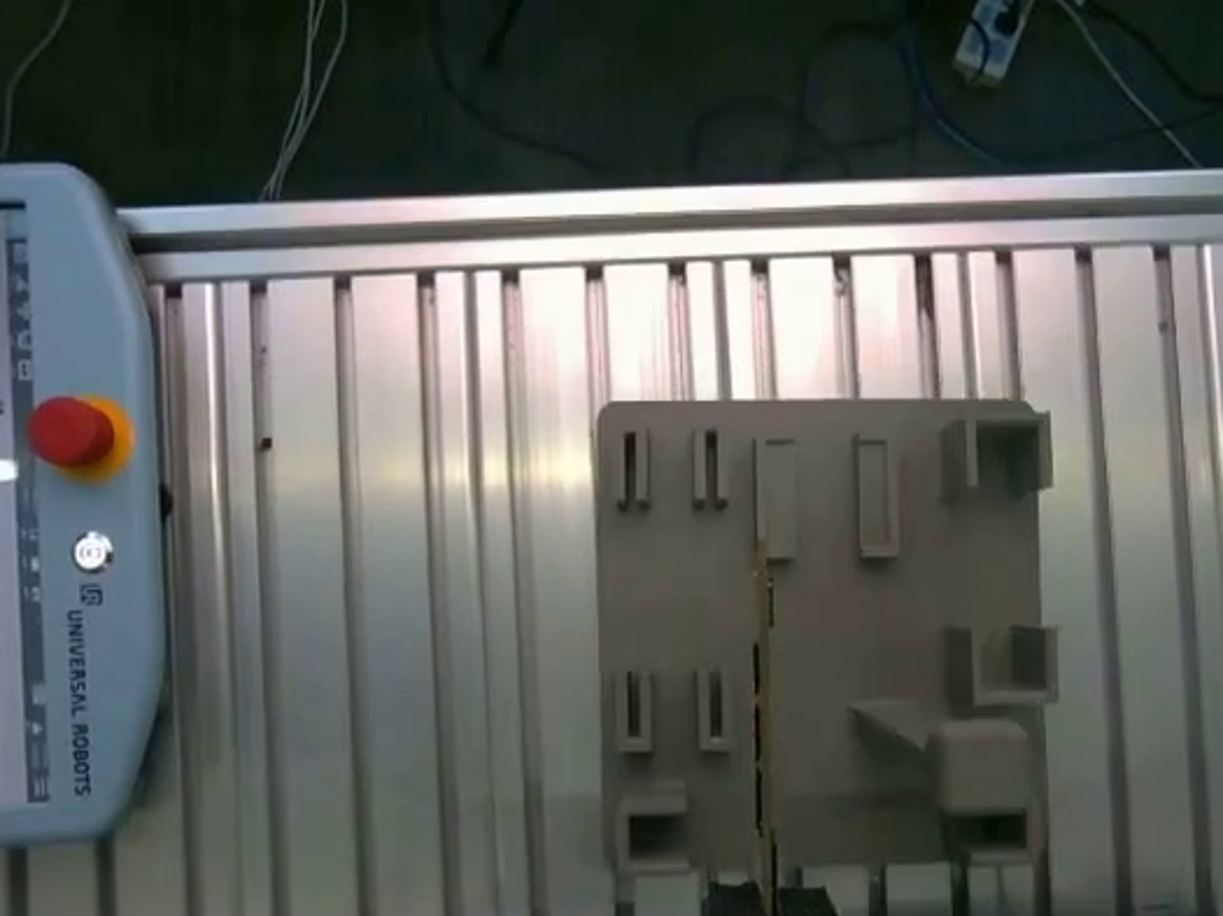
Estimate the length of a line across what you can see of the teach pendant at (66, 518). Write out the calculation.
Physical size ≈ 29.1 cm
Edge pixels: (66, 166), (66, 840)
Size in pixels = 840 - 166 = 674 px
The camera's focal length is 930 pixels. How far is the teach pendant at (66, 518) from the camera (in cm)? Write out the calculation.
Depth = focal length × physical size / size in pixels = 930 × 29.1 / 674 = 40.2 cm
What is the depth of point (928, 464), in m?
0.432
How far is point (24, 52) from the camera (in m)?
1.298
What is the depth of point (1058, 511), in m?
0.442
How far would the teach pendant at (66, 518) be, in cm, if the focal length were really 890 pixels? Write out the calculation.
Depth = focal length × physical size / size in pixels = 890 × 29.1 / 674 = 38.4 cm
